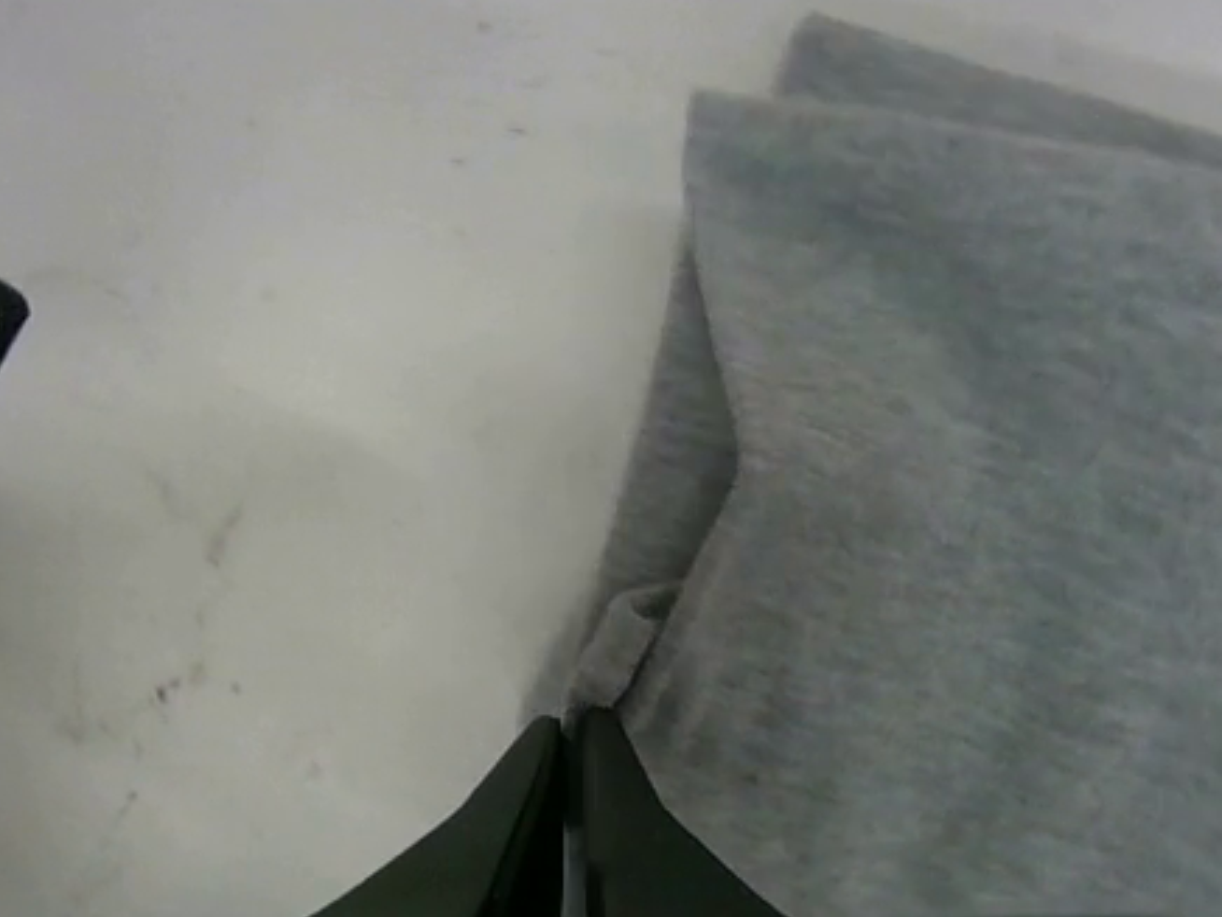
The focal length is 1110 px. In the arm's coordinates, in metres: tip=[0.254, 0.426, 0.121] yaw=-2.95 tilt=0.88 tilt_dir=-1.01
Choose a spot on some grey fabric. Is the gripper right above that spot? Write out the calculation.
Grey fabric: pixel (1049, 579)
Going straight down, the gripper lands at: (755, 660)
Gap right in the image ≈ 0.057 m
Gap up in the image ≈ 0.017 m
Image right, in the arm's axes = (cos(yaw), sin(yaw)) = (cos(-2.95), sin(-2.95)) = (-0.982, -0.190)
Image up, in the arm's axes = (-sin(yaw), cos(yaw)) = (0.190, -0.982)
Move = gap right × image right + gap up × image up = 0.057 × (-0.982, -0.190) + 0.017 × (0.190, -0.982) = (-0.053, -0.028) m
Target = tip + move = (0.254, 0.426) + (-0.053, -0.028) = (0.201, 0.398) m
Length of the move = √((-0.053)² + (-0.028)²) = 0.060 m
Lined up (within 0.02 m)? 0.060 ≥ 0.02, so no
